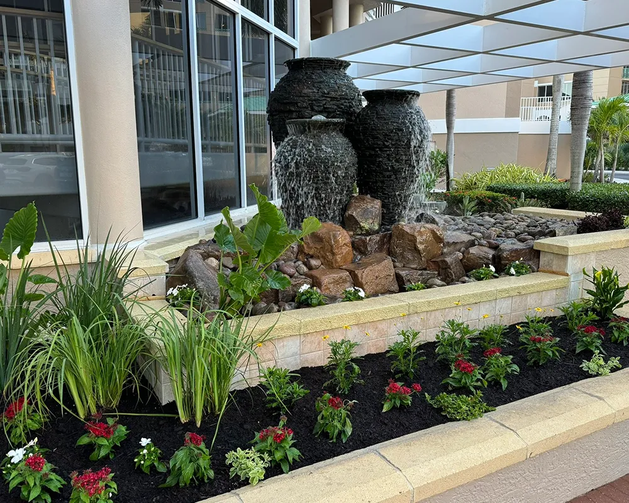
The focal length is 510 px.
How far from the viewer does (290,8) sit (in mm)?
11086

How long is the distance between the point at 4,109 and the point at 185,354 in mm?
3569

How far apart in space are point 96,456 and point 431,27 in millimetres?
7704

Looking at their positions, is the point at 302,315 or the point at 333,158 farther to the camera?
the point at 333,158

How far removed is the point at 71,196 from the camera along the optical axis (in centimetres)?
514

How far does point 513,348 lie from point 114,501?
2.97 meters

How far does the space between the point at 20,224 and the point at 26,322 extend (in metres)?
0.61

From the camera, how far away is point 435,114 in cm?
2455

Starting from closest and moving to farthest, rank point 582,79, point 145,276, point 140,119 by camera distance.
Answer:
point 145,276, point 140,119, point 582,79

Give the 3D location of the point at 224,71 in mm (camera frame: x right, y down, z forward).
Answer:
(-1379, -2754, 7750)

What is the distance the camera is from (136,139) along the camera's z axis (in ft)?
17.7

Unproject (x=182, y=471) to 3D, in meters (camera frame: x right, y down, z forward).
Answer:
(-0.58, 0.98, 2.25)

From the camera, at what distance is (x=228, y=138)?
801cm

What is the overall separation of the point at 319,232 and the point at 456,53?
6456mm

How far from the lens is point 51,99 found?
4988mm

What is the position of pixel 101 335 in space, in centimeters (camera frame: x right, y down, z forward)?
(-113, 44, 268)

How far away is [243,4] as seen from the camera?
8352mm

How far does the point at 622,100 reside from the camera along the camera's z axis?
733 inches

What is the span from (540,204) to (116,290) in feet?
34.8

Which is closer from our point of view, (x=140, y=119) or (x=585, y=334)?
(x=585, y=334)

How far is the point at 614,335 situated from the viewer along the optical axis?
4000 millimetres

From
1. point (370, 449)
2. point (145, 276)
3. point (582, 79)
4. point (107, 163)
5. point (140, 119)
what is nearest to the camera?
point (370, 449)

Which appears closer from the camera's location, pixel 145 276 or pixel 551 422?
pixel 551 422
